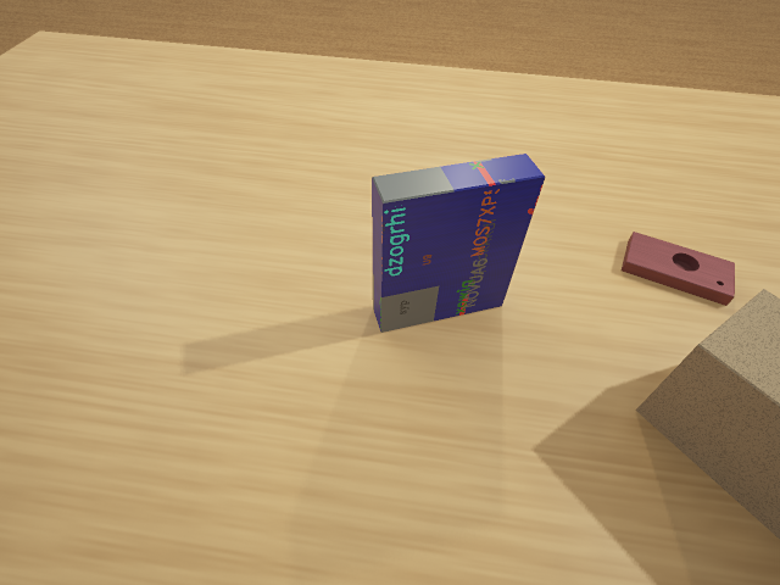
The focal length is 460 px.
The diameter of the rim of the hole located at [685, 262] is 0.8 inches.
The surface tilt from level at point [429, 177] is 0 degrees.
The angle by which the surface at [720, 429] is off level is 90 degrees.
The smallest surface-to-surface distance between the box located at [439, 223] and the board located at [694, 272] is 4.1 inches.
